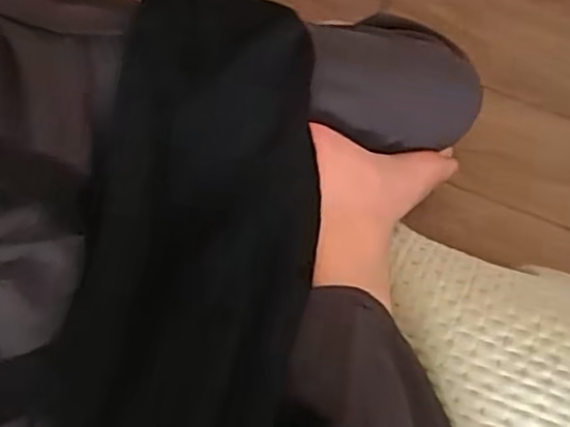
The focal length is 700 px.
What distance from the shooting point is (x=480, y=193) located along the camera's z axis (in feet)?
3.125

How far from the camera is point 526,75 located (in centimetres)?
96.6

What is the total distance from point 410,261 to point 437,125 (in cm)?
11.5

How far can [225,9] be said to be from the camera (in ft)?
1.549

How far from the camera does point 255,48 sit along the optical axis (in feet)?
1.490

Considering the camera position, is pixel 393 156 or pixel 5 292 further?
pixel 393 156

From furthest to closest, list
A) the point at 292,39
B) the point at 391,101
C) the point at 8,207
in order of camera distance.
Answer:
the point at 391,101 > the point at 292,39 > the point at 8,207

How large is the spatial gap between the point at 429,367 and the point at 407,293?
0.173 ft

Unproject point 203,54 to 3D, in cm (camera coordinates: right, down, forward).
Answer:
(-5.2, -10.3, 44.9)

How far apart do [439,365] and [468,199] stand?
1.675ft

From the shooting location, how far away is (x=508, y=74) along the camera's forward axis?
96.5 centimetres

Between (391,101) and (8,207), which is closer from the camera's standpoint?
(8,207)

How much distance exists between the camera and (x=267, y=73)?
1.481 ft

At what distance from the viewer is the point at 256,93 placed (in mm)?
451

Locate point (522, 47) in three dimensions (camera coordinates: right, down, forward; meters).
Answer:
(0.346, -0.241, 0.967)

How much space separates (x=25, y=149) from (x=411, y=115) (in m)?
0.279

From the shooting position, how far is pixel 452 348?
47.7 centimetres

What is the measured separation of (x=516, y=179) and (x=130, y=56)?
66.8 cm

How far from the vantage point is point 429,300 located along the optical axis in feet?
1.601

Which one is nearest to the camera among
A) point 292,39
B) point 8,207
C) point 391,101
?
point 8,207

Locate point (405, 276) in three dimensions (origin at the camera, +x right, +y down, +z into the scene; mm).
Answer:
(87, 45, 504)

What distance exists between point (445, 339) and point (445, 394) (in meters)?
0.035
